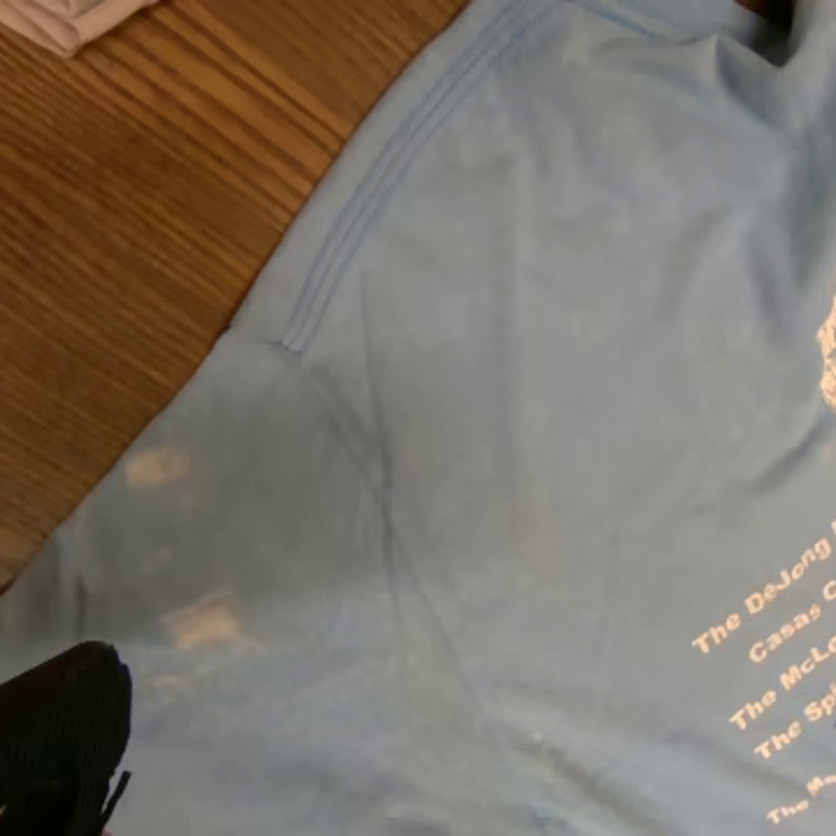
In the wrist camera frame, the gripper points at the fabric at column 66, row 35 by going up.
To line the gripper up with the fabric at column 66, row 35, it needs to move 5 in to the left.
Seen from the wrist camera, the T-shirt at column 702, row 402 is offset from the fingertips by 3 in to the right.
The fingertips would draw even with the fabric at column 66, row 35 after a forward move of 6 in.
From the lens, the T-shirt is about 11 in away.
